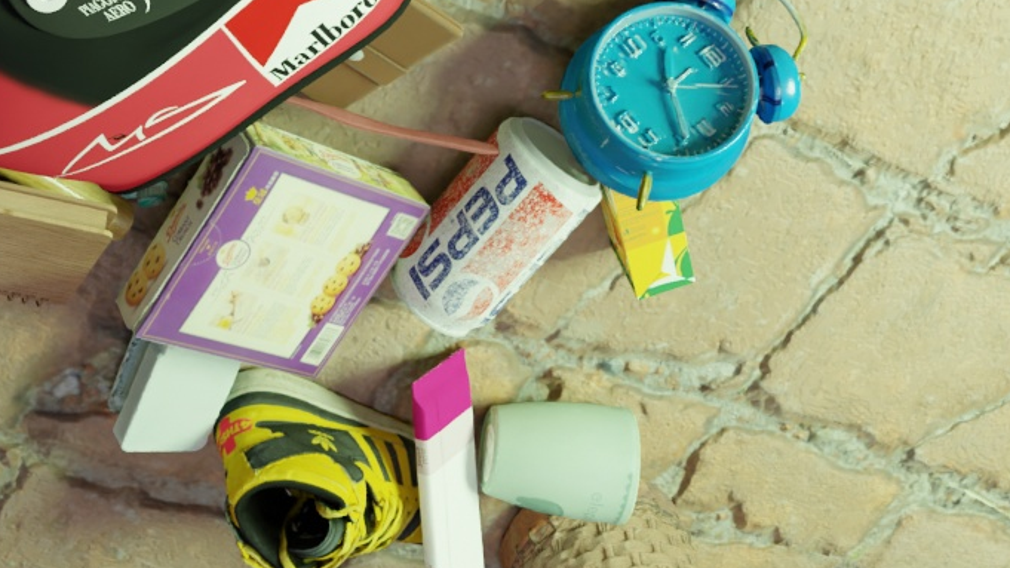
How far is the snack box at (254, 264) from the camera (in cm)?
84.1
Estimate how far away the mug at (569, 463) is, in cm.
100.5
